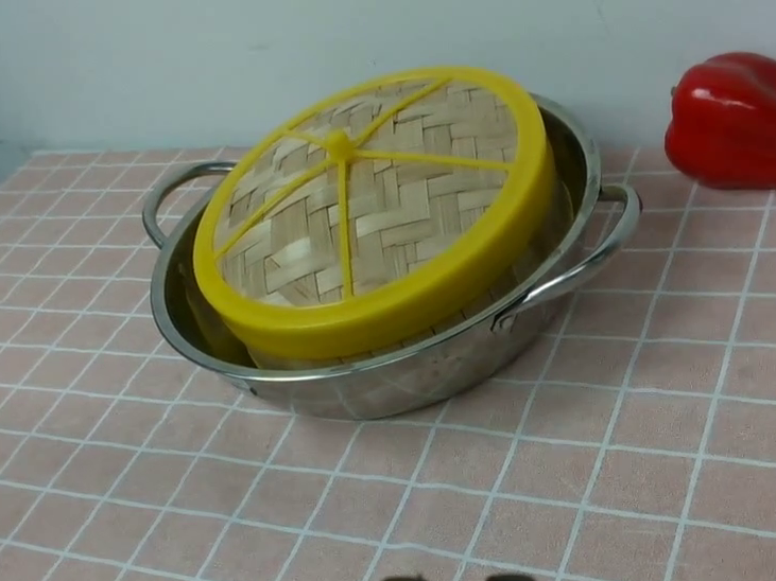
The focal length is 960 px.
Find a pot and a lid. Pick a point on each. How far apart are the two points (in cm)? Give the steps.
Pot: at (389, 384), depth: about 50.2 cm
Lid: at (413, 159), depth: about 53.2 cm
Gap across the image: about 12.6 cm
Depth gap = 53.2 - 50.2 = 3.0 cm
Straight-line distance = sqrt(gap across the image^2 + depth gap^2) = sqrt(12.6^2 + 3.0^2) = 13.0 cm
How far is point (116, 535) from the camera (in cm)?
56.6
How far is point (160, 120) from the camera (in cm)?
86.2
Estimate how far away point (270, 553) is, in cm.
51.6
